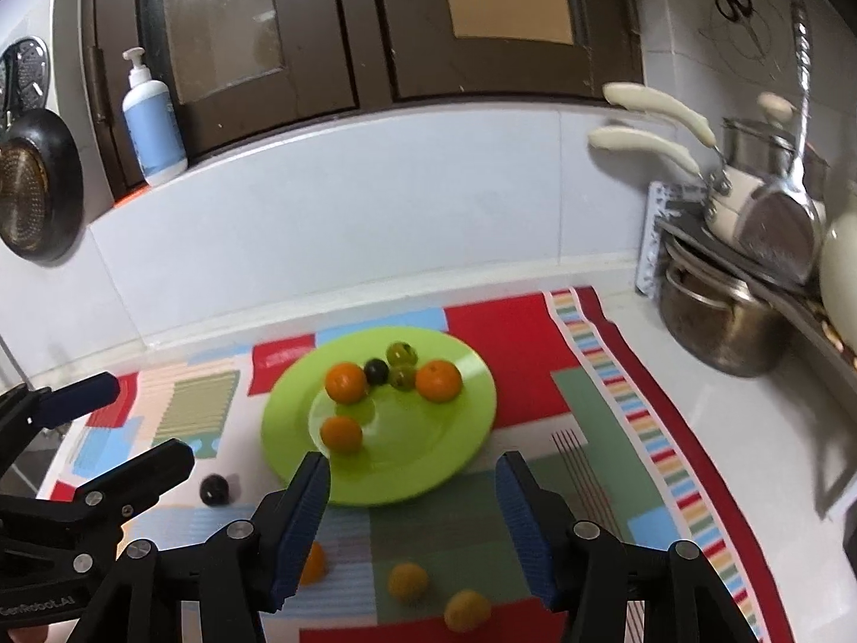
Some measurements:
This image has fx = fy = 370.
The depth of the dark fruit located at <375, 368> is 35.2 centimeters.
The breadth of the green plate is about 21.4 centimeters.
